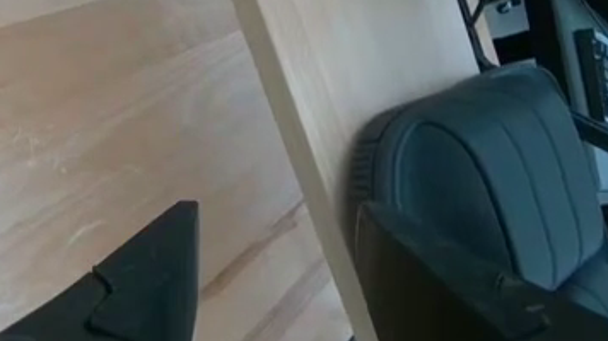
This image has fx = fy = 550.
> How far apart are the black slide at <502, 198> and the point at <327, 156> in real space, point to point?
A string stretched from the black slide at <502, 198> to the point at <327, 156> would measure 0.070m.
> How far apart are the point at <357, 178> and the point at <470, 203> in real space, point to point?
A string stretched from the point at <357, 178> to the point at <470, 203> would measure 0.044m.
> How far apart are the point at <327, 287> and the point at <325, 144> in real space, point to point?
A string stretched from the point at <327, 287> to the point at <325, 144> would measure 0.243m.
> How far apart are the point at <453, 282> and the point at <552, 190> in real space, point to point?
A string stretched from the point at <453, 282> to the point at <552, 190> would measure 0.189m.
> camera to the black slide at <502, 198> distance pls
From the viewpoint of this photo, the black slide at <502, 198> is 0.227m away.
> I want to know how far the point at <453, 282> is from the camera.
The photo places the point at <453, 282> at a depth of 0.076m.
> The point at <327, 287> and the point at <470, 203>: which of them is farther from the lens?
Of the point at <327, 287> and the point at <470, 203>, the one farther from the camera is the point at <327, 287>.
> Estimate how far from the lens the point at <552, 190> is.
The distance between the camera and the point at <552, 190> comes out to 0.246m.
